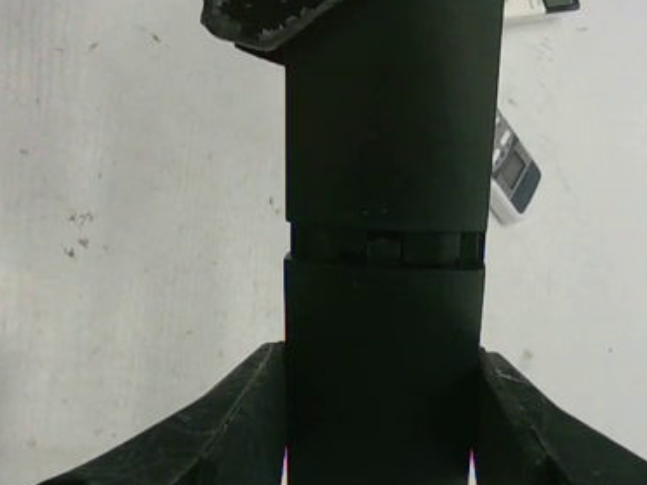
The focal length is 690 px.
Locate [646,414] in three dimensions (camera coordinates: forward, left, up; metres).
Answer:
(0.583, -0.290, -0.155)

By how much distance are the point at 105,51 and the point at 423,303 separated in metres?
0.257

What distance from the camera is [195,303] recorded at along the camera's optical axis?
34.3 centimetres

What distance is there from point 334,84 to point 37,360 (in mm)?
228

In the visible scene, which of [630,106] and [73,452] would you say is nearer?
[73,452]

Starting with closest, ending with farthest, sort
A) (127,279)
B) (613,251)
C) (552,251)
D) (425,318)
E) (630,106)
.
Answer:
1. (425,318)
2. (127,279)
3. (552,251)
4. (613,251)
5. (630,106)

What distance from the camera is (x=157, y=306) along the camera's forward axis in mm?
331

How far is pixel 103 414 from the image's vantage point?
12.21 inches

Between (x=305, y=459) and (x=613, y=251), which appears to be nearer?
(x=305, y=459)

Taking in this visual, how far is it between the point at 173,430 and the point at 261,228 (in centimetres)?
27.4

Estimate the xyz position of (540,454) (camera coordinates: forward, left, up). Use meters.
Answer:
(0.086, -0.028, -0.028)

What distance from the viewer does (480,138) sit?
120 mm

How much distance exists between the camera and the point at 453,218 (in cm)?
12.2

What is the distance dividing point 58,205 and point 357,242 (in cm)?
22.0

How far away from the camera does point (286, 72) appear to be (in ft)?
0.399

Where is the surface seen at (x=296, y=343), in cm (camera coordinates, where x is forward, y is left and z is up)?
(13.3, 0.5, -2.0)

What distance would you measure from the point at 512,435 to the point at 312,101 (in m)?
0.065

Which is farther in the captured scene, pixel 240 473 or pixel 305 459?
pixel 305 459

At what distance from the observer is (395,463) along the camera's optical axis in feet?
0.444

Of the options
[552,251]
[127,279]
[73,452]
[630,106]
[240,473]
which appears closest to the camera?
[240,473]

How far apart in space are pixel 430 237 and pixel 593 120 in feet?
1.681

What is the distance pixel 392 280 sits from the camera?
0.411 feet

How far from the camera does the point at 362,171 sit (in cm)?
12.2
